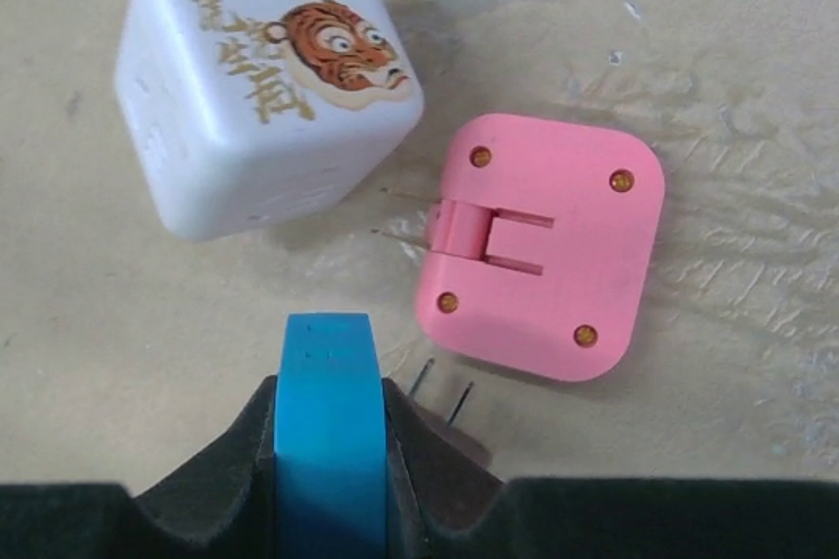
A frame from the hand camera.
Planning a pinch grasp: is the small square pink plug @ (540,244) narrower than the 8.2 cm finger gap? yes
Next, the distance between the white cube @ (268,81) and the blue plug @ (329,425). roughly 7.9 cm
